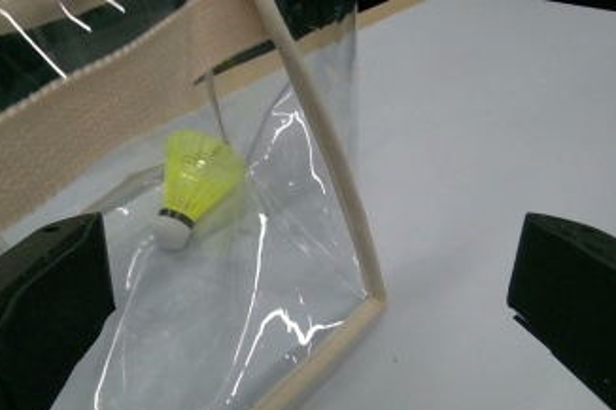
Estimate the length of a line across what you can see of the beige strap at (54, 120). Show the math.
Actual span ≈ 2.4 cm
Edge pixels: (39, 91), (82, 170)
Span in the image = √((82 − 39)² + (170 − 91)²) = 90 px
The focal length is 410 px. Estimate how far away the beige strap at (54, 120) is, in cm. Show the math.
Depth = focal length × actual span / span in the image = 410 × 2.4 / 90 = 10.9 cm
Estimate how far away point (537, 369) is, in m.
0.21
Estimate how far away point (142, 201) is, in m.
0.34
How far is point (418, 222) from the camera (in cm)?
28.9
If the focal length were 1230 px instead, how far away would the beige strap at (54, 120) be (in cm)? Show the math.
Depth = focal length × actual span / span in the image = 1230 × 2.4 / 90 = 32.8 cm
